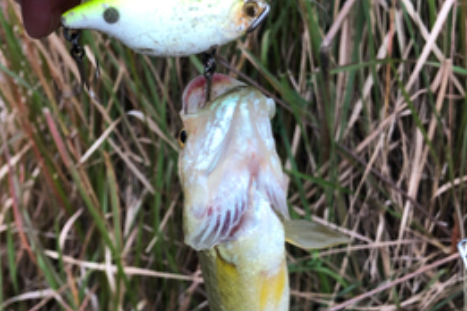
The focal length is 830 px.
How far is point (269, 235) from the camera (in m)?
0.295
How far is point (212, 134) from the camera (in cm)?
29.3
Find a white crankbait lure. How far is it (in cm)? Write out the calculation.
Position in the image: (170, 16)
Edge pixels: (63, 16), (267, 15)
Span in the image = sqrt((267 - 63)^2 + (16 - 15)^2) = 204 px
True span: about 6.3 cm
Distance = focal length * true span / span in the image = 830 * 6.3 / 204 = 25.6 cm
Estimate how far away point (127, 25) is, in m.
0.257
